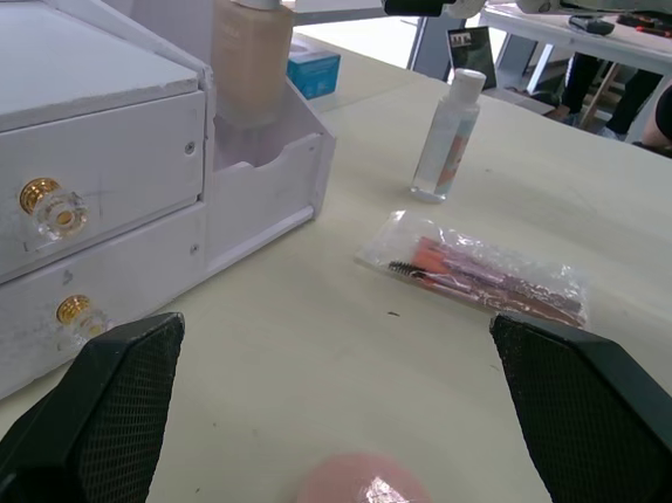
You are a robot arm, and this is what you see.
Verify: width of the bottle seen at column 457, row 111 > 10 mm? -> Yep.
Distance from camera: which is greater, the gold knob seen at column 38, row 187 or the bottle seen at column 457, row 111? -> The bottle.
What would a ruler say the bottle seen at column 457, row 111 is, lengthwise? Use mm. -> 105 mm.
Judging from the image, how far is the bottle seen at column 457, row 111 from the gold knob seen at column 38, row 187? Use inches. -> 11.9 in.
